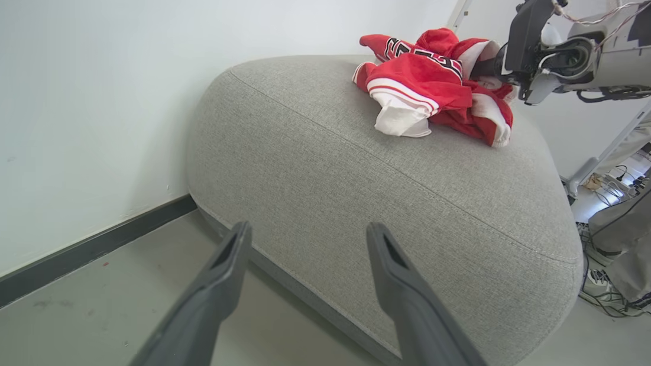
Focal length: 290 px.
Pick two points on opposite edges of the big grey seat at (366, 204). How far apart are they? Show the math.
Real size: about 52.2 cm
Edge pixels: (187, 146), (582, 275)
Apparent size = sqrt((582 - 187)^2 + (275 - 146)^2) = 416 px
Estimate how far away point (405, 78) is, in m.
0.318
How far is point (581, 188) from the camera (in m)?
1.564
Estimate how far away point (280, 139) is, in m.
0.351
